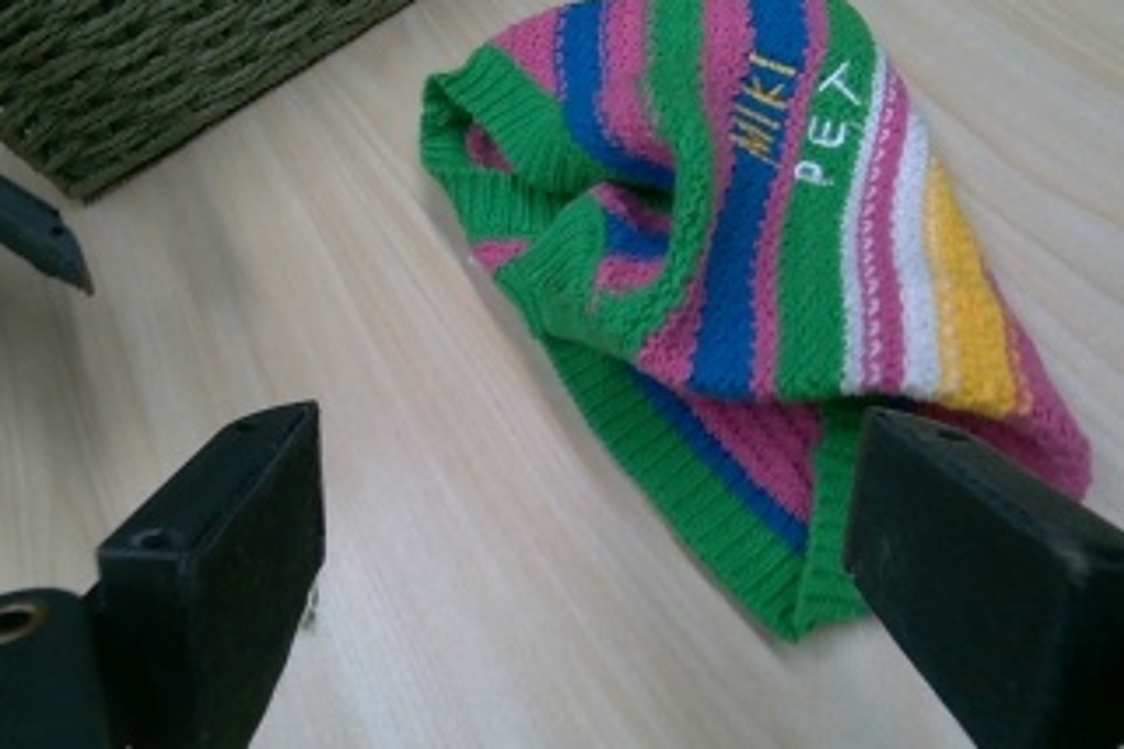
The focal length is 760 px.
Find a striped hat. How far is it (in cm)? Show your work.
Location: (688, 173)
Edge pixels: (564, 383), (948, 180)
Size in the image = √((948 − 564)² + (383 − 180)²) = 434 px
Physical size ≈ 11.2 cm
Distance from the camera = focal length × physical size / size in the image = 760 × 11.2 / 434 = 19.6 cm
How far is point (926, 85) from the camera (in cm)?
22.5
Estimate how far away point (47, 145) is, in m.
0.292
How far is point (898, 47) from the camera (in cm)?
23.4
